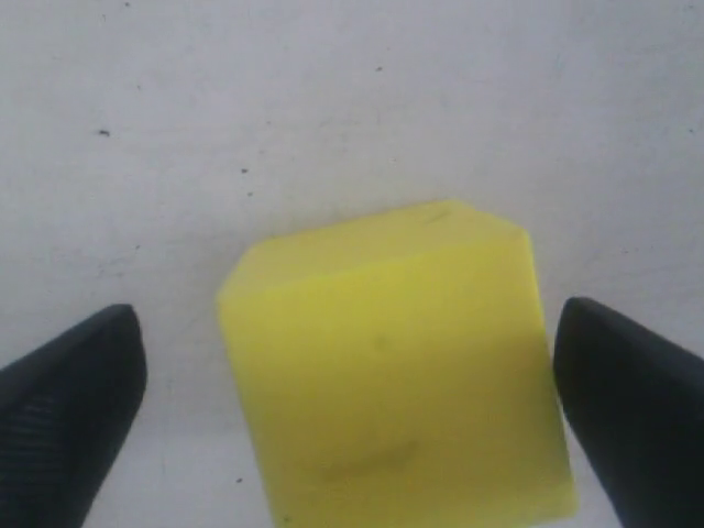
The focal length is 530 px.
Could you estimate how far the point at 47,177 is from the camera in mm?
150

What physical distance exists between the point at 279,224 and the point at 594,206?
3.71 inches

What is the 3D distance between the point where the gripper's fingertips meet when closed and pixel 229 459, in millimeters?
66

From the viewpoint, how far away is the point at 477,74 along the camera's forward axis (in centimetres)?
15.4

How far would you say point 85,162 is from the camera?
0.492ft

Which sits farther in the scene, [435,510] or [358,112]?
[358,112]

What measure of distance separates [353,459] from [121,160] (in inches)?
4.10

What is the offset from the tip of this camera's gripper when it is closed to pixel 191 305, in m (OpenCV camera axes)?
(-0.045, -0.009, 0.035)

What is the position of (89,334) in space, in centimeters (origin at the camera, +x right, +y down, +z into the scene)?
(-5.0, 1.8, 10.4)

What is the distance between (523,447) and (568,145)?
9.4 cm

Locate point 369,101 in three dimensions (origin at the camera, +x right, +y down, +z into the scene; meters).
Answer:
(0.007, -0.040, 0.153)

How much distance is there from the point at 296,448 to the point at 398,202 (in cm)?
8.0

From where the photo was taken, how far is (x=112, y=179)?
151 mm

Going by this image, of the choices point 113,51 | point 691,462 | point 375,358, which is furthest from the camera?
point 113,51

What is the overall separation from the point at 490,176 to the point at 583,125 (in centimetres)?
3.1

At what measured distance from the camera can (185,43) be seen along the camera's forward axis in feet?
0.49

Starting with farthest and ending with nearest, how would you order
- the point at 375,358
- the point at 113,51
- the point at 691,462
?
the point at 113,51 > the point at 375,358 > the point at 691,462

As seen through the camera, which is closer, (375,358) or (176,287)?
(375,358)

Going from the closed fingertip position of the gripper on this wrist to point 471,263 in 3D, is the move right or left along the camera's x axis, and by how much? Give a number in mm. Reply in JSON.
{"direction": "right", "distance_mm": 23}

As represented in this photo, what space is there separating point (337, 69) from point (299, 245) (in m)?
0.05

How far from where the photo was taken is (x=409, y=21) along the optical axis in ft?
0.50

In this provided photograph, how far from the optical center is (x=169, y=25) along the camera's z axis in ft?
0.48

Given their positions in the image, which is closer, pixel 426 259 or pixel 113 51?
pixel 426 259

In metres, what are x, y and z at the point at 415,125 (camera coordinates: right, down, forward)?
(0.021, -0.033, 0.154)

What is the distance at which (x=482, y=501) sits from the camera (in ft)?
0.33

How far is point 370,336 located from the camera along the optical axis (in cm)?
9.7

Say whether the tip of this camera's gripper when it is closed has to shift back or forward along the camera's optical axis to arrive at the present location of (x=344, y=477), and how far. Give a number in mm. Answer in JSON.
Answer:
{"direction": "back", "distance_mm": 22}
